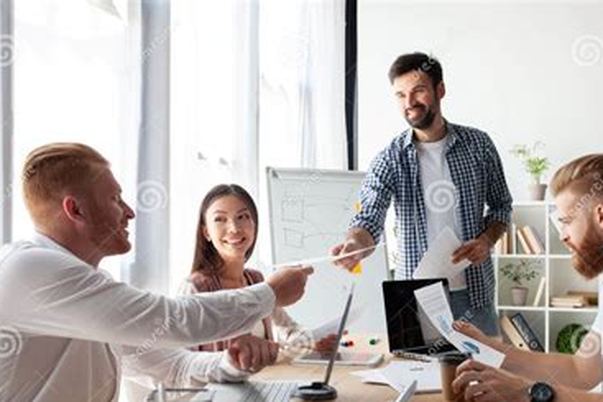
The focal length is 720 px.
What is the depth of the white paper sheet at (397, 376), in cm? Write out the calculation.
Opposite edges: (353, 374), (441, 376)
Real size ≈ 19.0 cm
Size in pixels = √((441 − 353)² + (376 − 374)²) = 88 px
Depth = focal length × real size / size in pixels = 720 × 19.0 / 88 = 155.5 cm
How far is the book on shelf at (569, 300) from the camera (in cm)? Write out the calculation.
Opposite edges: (550, 301), (587, 301)
Real size ≈ 23.2 cm
Size in pixels = 587 − 550 = 37 px
Depth = focal length × real size / size in pixels = 720 × 23.2 / 37 = 451.5 cm
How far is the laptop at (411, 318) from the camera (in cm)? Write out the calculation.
Opposite edges: (418, 279), (418, 354)
Real size ≈ 18.9 cm
Size in pixels = 354 − 279 = 75 px
Depth = focal length × real size / size in pixels = 720 × 18.9 / 75 = 181.4 cm
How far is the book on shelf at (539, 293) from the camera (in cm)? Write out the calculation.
Opposite edges: (545, 276), (535, 306)
Real size ≈ 20.2 cm
Size in pixels = √((545 − 535)² + (306 − 276)²) = 32 px
Depth = focal length × real size / size in pixels = 720 × 20.2 / 32 = 454.5 cm
